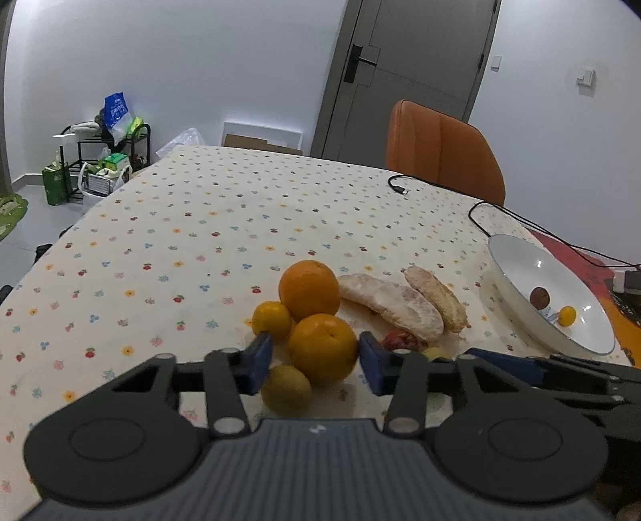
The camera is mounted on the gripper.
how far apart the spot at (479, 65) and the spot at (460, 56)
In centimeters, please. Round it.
14 centimeters
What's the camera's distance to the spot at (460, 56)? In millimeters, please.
1309 millimeters
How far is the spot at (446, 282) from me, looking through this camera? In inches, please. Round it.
11 inches
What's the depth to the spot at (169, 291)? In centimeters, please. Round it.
20 centimeters
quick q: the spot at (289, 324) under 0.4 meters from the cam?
Yes
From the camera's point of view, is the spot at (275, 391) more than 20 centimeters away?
No
